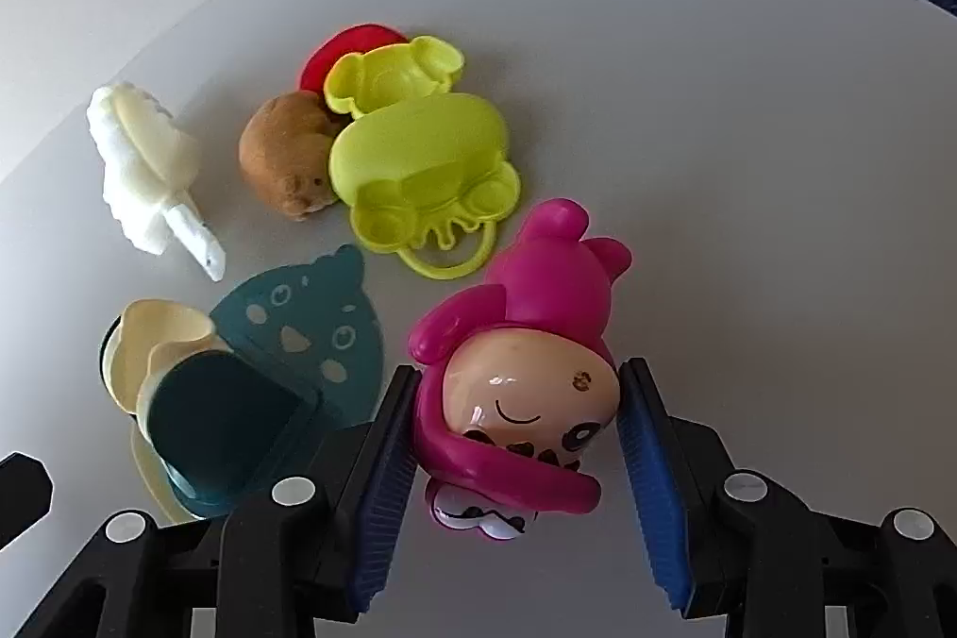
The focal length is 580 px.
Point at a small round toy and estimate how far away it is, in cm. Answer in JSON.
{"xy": [281, 158], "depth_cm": 17.7}
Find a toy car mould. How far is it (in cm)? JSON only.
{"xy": [416, 167], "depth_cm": 16.2}
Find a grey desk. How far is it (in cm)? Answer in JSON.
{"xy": [805, 186], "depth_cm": 16.2}
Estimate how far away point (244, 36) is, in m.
0.28
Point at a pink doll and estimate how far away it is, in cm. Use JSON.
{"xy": [523, 355], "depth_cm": 9.8}
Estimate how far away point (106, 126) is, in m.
0.19
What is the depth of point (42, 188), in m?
0.26
